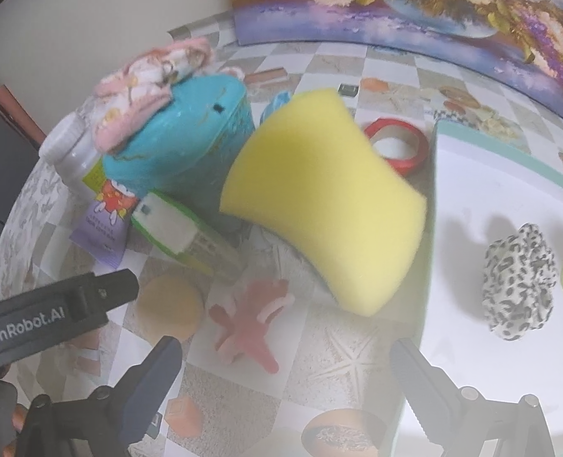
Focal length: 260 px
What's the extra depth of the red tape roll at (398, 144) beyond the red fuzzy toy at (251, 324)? About 2.6 in
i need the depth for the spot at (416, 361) About 3.0 in
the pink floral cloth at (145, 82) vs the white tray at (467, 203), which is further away The white tray
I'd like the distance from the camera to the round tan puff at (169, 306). About 5.8 in
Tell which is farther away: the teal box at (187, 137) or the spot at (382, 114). The spot at (382, 114)
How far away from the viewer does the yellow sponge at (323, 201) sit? About 3.9 in
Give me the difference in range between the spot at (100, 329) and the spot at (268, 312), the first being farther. About 1.4 in
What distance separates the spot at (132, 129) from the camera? About 4.2 in
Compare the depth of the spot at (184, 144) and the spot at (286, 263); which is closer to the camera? The spot at (184, 144)
